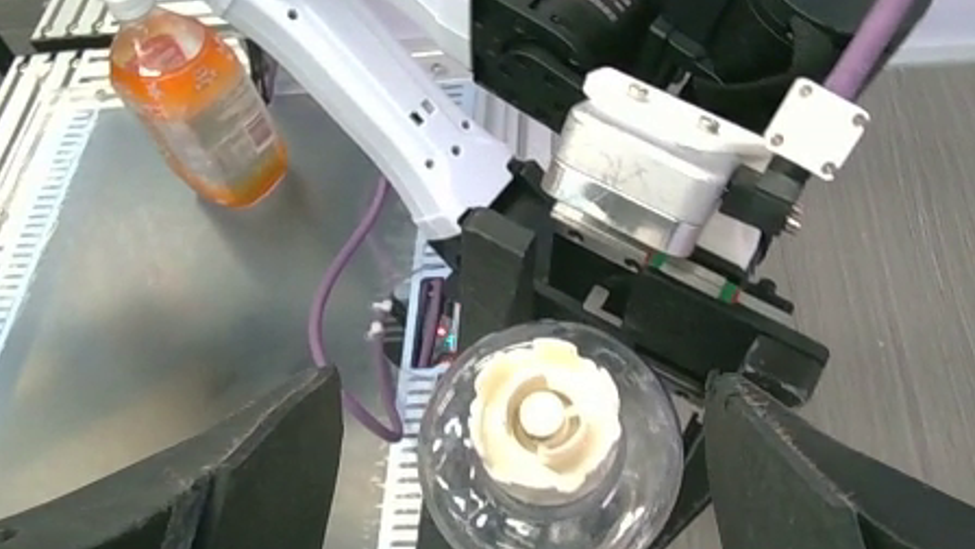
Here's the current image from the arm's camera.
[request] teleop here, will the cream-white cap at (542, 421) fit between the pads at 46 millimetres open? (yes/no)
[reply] Yes.
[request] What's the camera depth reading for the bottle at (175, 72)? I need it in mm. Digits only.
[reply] 613
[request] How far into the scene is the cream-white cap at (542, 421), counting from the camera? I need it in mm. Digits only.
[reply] 175
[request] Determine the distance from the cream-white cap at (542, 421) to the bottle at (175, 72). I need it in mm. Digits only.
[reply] 541
